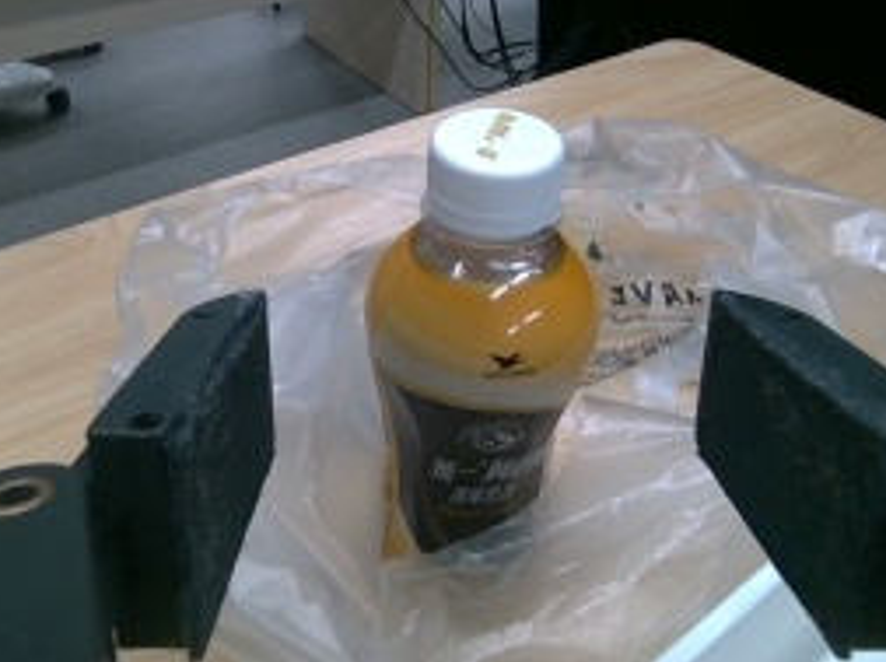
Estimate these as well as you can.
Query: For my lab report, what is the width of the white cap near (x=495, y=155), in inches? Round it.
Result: Somewhere near 1 in.
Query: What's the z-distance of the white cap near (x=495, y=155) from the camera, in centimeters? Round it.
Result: 16 cm.
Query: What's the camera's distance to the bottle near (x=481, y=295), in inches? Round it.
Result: 7 in from the camera.
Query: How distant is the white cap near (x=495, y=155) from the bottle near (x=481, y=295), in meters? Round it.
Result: Roughly 0.03 m.
